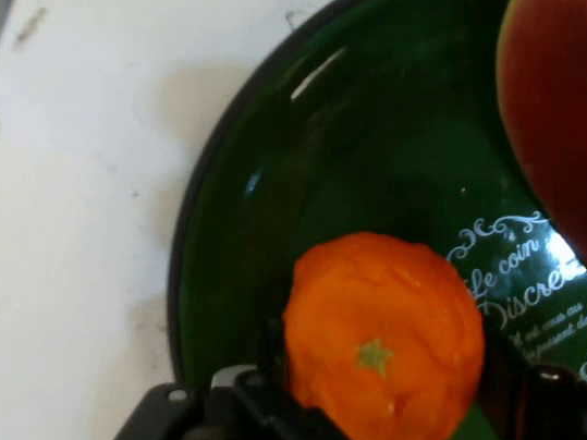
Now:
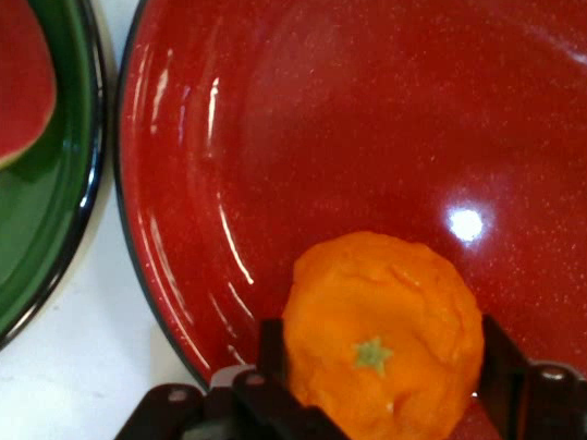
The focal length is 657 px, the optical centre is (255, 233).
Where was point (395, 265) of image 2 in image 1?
moved
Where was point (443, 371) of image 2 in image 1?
moved
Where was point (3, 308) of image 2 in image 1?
out of view
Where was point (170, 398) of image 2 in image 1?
on the gripper
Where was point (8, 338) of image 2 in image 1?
out of view
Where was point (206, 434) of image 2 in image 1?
moved
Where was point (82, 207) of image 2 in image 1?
out of view
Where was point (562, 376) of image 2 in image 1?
on the gripper
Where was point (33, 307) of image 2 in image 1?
out of view
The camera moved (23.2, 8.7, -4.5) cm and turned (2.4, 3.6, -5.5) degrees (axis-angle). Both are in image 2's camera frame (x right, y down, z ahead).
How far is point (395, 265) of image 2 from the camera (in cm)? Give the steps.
Same point in image 1: it moved, so can't triangulate
Depth ≈ 17.2 cm
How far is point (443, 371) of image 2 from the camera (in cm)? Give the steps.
Same point in image 1: it moved, so can't triangulate
Depth ≈ 15.9 cm
